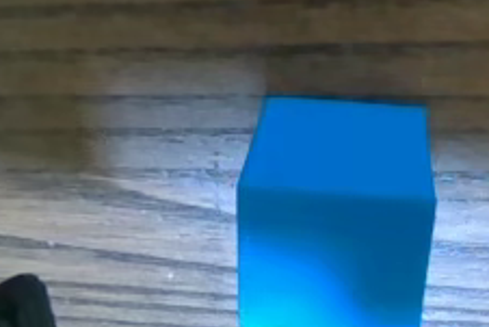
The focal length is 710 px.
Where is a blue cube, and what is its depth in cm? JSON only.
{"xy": [336, 221], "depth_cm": 9.3}
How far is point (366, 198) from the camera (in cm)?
9.2
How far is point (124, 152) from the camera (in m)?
0.120
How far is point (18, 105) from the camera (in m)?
0.117
